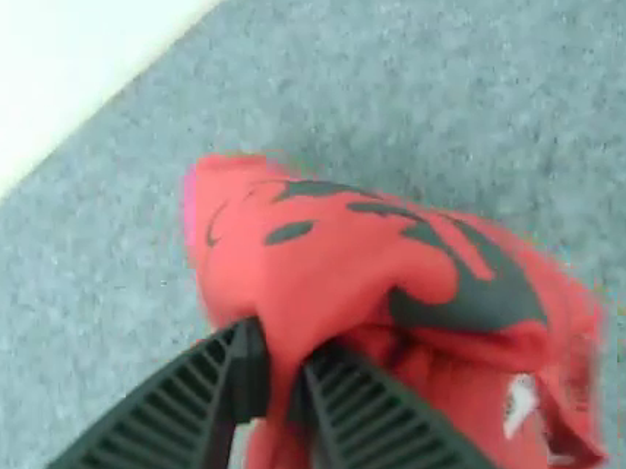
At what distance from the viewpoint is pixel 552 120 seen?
0.377m

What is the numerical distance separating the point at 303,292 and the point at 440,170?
0.274 meters

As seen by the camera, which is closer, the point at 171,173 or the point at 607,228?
the point at 607,228

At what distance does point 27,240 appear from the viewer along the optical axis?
44.0 centimetres

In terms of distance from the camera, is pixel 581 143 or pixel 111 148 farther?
pixel 111 148

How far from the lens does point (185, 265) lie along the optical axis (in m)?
0.399

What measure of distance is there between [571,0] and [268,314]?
1.185 feet

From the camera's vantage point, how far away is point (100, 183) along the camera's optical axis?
44.3cm

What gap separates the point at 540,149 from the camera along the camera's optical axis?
0.372 meters

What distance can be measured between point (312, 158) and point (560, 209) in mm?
147

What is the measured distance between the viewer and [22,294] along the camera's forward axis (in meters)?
0.422

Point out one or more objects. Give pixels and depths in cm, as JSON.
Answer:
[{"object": "red shirt", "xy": [432, 295], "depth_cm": 12.5}]

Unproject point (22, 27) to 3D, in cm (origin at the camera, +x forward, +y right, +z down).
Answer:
(41.7, -18.3, -13.1)

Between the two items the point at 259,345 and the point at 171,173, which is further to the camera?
the point at 171,173

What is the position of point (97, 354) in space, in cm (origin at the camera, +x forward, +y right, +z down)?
(39.1, -12.7, 7.0)

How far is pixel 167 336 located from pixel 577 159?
25.2 cm

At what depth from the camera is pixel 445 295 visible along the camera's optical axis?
0.125 metres

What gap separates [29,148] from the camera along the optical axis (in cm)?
46.4
